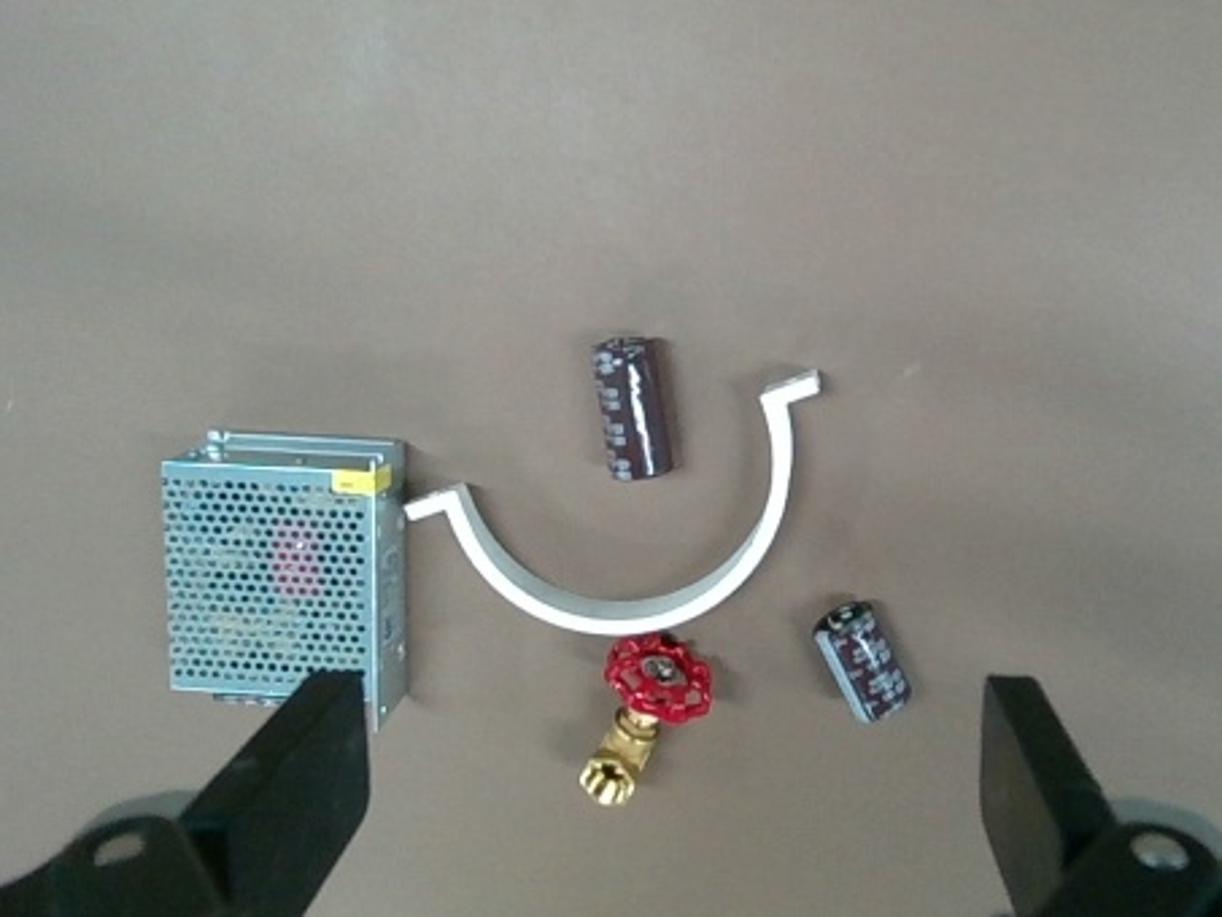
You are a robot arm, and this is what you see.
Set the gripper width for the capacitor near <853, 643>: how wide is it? about 3.0 centimeters
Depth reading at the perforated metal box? about 46.8 centimeters
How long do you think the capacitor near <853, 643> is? about 5.3 centimeters
